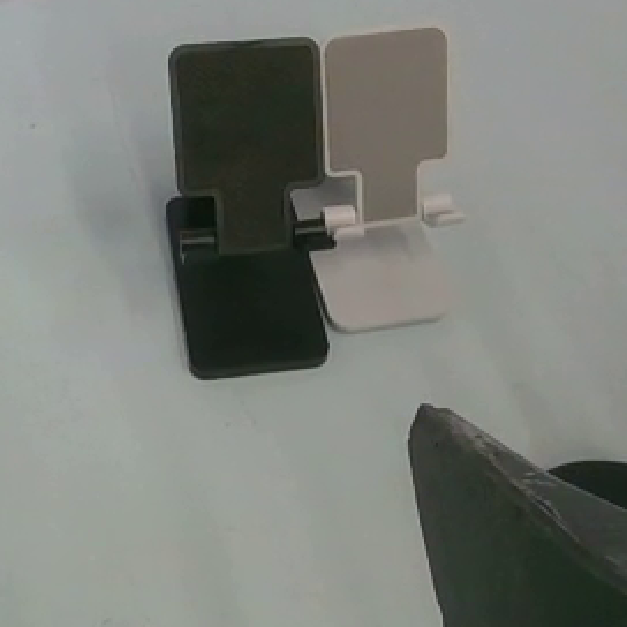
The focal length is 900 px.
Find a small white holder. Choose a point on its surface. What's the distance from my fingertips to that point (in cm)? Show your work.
Where the fingertips would meet: pixel (194, 402), depth ~ 14.9 cm
Small white holder: pixel (386, 104), depth ~ 42.4 cm
Forward = object depth - fingertip depth = 42.4 - 14.9 = 27.5 cm
Right of the fingertips ~ 8.7 cm
Down from the fingertips ~ -10.7 cm
Straight-line distance = sqrt(forward**2 + right**2 + down**2) = sqrt(27.5**2 + 8.7**2 + (-10.7)**2) = 30.8 cm
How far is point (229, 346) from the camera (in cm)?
44.4
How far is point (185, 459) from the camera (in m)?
0.415
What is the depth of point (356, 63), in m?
0.414
